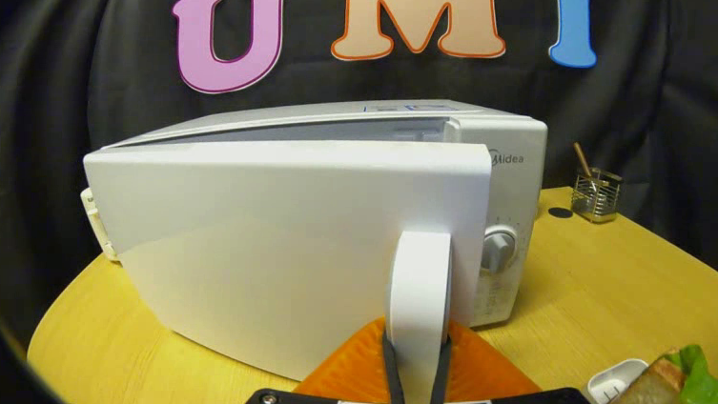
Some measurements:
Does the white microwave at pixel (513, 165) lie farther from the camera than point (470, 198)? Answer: Yes
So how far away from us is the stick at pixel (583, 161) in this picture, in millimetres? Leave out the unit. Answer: 493
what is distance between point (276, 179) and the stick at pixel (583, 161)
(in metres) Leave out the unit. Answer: 0.612
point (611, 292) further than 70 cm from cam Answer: No
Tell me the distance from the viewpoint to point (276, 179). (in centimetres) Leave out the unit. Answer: 13.3
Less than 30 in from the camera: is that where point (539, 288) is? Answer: Yes
